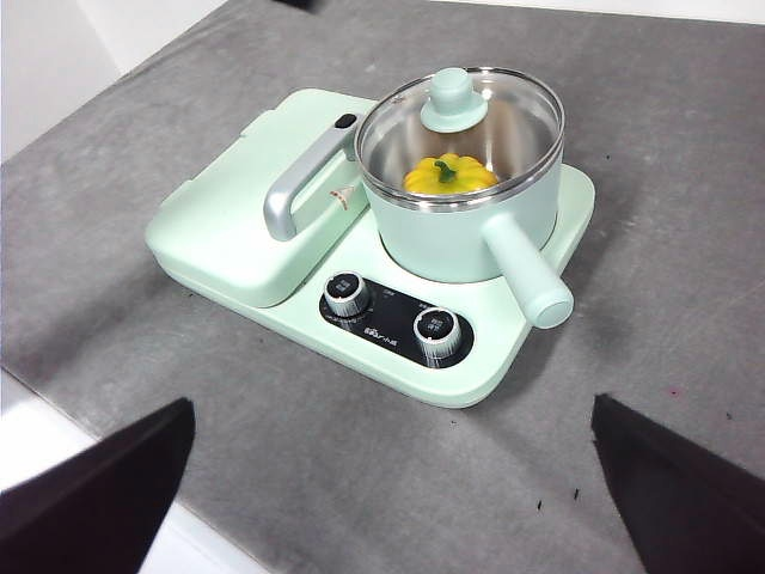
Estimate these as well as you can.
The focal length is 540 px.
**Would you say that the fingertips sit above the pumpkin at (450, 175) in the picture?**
no

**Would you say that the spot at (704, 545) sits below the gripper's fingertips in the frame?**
yes

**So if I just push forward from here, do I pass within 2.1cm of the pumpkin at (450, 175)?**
no

